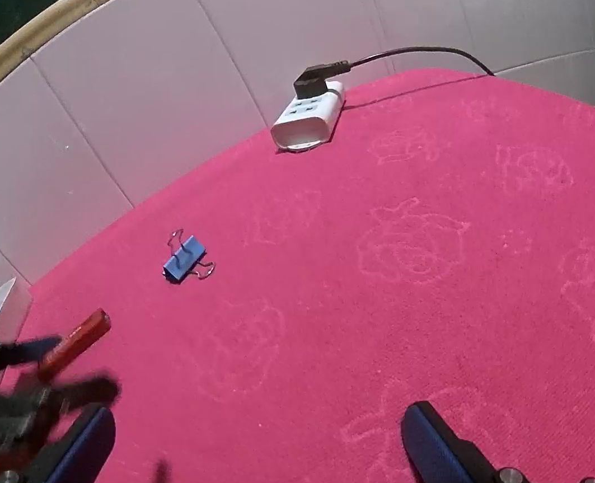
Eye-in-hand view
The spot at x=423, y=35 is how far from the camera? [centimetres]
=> Around 41.9 centimetres.
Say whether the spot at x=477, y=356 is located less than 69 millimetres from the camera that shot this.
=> No.
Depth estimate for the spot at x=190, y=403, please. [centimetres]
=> Around 14.5 centimetres.
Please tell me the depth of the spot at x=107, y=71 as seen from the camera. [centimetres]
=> Around 31.3 centimetres.
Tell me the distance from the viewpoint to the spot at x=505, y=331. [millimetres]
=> Around 114 millimetres.
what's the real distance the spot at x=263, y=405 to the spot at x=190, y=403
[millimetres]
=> Around 41 millimetres.
